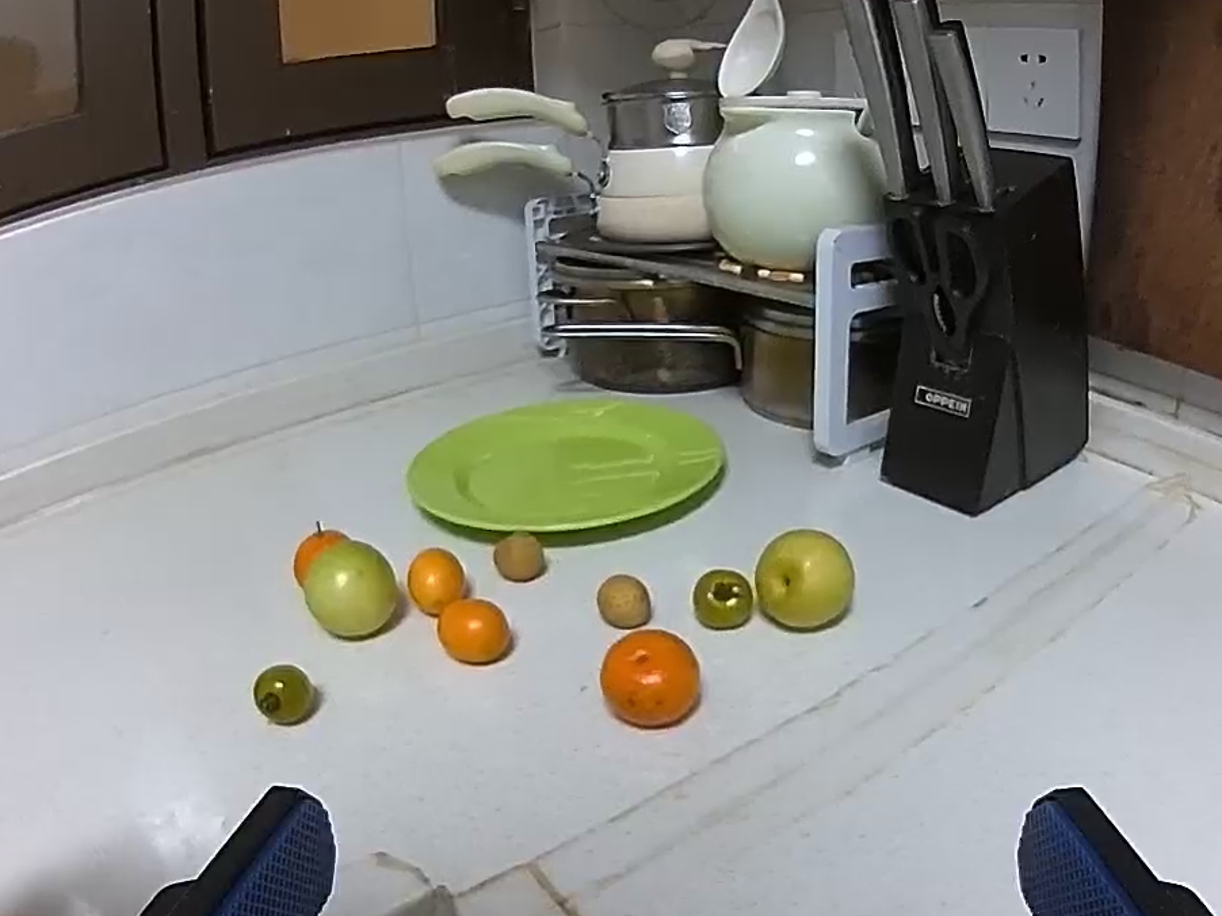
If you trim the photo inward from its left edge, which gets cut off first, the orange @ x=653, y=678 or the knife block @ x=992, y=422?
The orange
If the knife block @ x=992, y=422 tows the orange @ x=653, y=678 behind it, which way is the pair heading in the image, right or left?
Right
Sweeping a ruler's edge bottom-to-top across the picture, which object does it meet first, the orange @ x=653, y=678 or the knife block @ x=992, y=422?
The orange
